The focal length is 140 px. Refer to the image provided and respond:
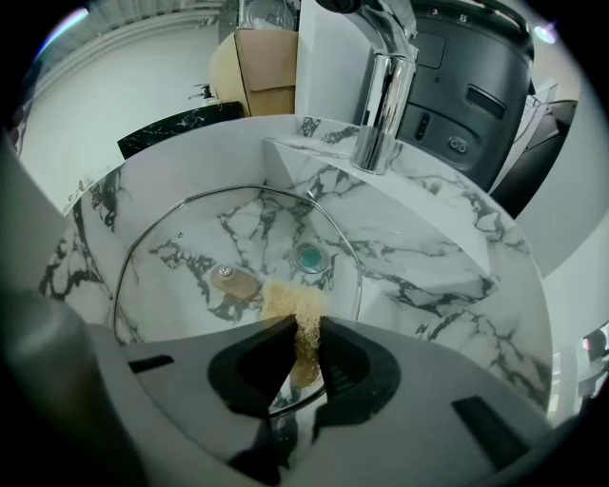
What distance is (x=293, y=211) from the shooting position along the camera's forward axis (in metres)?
0.280

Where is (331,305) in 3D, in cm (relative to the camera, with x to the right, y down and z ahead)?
(3.3, 8.0, 18.0)

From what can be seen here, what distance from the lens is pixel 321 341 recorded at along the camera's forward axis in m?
0.094

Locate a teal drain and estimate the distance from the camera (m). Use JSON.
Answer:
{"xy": [309, 257], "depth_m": 0.227}

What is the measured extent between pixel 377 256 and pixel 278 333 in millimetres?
150

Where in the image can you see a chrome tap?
(383, 89)

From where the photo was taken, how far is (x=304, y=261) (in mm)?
222

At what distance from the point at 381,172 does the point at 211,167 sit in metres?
0.263

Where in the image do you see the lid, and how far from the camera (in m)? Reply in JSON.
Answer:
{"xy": [190, 242], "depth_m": 0.221}

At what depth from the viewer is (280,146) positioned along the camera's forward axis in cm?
20.6

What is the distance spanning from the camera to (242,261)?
21.0 centimetres

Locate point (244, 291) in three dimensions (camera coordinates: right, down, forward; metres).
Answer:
(-0.077, 0.058, 0.166)

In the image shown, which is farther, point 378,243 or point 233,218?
point 233,218

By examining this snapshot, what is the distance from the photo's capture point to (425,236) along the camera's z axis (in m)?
0.114

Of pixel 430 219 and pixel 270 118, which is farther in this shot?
pixel 270 118

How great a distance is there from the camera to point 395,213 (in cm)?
12.9

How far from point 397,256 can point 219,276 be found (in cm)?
21.1

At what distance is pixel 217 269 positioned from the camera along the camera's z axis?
0.598 ft

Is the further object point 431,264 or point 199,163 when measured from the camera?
point 199,163

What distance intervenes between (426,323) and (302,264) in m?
0.200

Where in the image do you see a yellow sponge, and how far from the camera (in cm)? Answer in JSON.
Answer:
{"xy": [290, 302], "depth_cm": 10.6}
